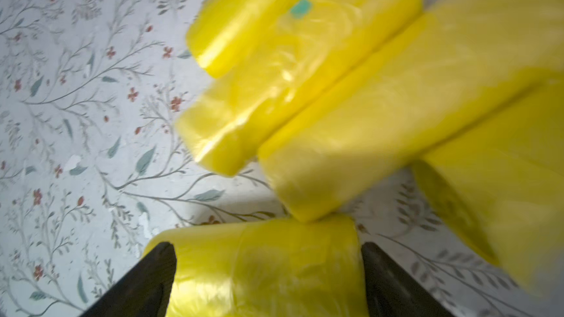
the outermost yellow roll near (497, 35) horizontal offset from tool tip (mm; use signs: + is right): 87
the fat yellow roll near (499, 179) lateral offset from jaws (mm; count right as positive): 83
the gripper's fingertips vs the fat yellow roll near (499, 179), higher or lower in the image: lower
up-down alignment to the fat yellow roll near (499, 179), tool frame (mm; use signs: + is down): -38
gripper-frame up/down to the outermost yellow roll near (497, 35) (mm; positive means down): -81
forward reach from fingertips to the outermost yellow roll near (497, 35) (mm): 27
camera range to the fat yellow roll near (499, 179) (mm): 78
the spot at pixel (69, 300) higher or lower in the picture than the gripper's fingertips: lower
